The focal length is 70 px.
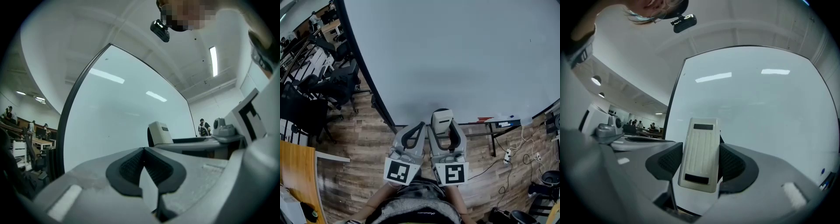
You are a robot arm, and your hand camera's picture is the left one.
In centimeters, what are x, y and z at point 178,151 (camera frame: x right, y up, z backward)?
(5.4, -5.6, -8.0)

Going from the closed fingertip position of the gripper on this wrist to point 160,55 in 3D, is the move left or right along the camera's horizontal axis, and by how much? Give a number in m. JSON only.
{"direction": "right", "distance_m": 0.589}

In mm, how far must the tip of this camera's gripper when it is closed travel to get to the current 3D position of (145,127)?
187

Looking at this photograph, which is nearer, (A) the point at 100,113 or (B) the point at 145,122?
(A) the point at 100,113

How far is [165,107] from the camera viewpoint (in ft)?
1.50

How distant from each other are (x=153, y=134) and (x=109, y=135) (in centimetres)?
14.5

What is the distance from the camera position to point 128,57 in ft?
1.20

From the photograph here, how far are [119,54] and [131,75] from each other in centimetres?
18.2

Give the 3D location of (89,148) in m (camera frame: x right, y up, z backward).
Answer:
(-0.147, -0.102, -0.145)

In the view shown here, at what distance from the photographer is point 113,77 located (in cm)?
25.7

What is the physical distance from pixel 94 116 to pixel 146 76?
0.41 metres

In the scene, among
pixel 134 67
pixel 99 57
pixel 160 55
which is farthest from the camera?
pixel 160 55

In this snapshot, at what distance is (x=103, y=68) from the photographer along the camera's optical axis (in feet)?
0.77

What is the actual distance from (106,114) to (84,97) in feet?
0.31

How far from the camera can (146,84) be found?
1.300 ft

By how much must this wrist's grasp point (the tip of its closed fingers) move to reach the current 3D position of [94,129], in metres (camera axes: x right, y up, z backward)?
(-0.147, 0.001, -0.059)

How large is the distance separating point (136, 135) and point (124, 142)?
5.6cm

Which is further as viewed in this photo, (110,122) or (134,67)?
(134,67)

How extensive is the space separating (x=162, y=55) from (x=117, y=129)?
2467 millimetres

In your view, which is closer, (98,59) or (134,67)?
(98,59)

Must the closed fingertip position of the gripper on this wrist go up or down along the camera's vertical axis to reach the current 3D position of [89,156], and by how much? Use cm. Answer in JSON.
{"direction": "down", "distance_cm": 7.1}

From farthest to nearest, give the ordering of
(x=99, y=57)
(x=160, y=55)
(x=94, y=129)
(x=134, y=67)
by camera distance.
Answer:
1. (x=160, y=55)
2. (x=134, y=67)
3. (x=99, y=57)
4. (x=94, y=129)

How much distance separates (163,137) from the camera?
119 millimetres

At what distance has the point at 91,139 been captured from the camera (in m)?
0.16

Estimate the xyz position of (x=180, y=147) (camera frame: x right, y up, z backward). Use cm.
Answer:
(5.6, -5.1, -8.1)

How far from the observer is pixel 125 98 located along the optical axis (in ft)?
0.90

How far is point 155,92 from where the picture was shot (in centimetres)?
43.1
